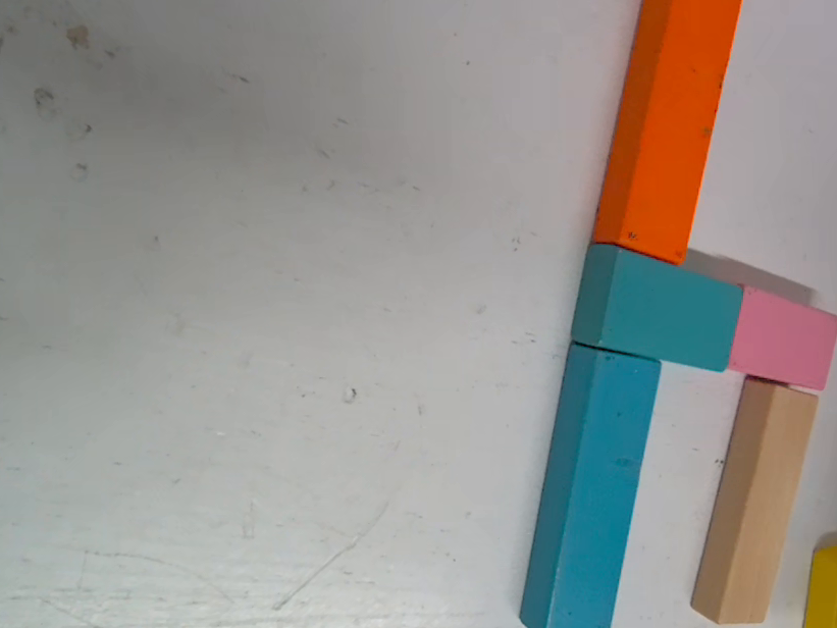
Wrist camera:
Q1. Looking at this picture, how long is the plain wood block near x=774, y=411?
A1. around 0.088 meters

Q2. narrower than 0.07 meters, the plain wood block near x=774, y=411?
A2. yes

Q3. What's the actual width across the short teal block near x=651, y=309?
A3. That'd be about 0.028 meters.

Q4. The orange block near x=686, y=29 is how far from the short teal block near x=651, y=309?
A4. About 0.080 meters.

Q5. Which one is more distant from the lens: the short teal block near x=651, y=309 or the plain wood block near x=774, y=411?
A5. The plain wood block is further away.

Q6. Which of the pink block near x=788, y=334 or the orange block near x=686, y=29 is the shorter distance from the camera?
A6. The orange block is the nearer one.

